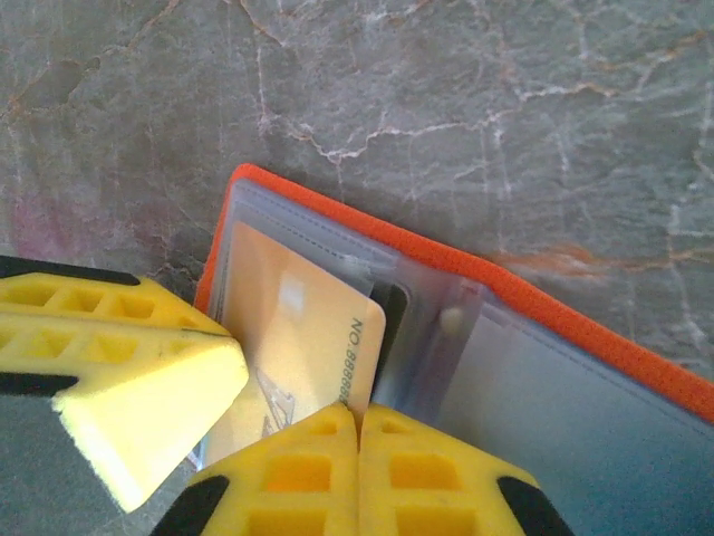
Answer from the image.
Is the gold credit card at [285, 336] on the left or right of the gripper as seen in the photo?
Confirmed: left.

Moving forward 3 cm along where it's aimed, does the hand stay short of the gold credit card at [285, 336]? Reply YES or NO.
NO

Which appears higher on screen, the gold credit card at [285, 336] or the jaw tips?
The gold credit card at [285, 336] is higher in the frame.

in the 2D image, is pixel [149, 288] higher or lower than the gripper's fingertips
In the 2D image, pixel [149, 288] appears higher than the gripper's fingertips.

